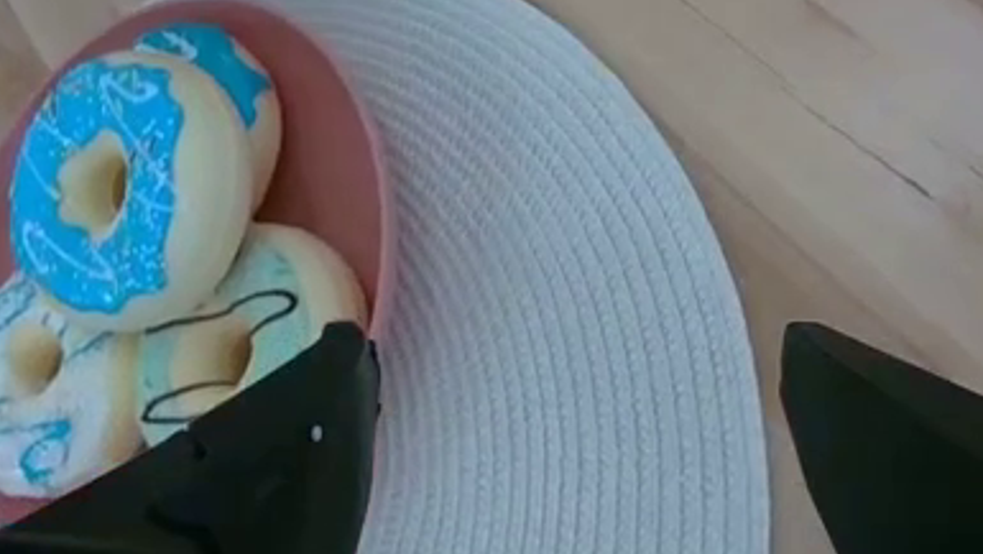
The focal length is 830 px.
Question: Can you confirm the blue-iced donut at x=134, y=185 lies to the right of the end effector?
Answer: No.

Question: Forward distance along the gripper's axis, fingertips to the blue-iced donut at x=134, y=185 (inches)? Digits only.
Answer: 4.8

